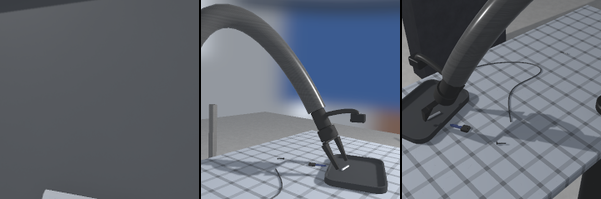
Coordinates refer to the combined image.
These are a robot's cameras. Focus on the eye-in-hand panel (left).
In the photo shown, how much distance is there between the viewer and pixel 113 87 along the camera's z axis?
0.470ft

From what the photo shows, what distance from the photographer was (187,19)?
0.145 meters

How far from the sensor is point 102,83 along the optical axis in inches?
5.65

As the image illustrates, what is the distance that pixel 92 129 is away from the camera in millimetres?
142

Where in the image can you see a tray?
(110,106)

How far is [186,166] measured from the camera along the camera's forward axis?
13.8cm

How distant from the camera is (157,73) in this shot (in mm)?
143

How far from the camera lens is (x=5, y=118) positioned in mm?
144
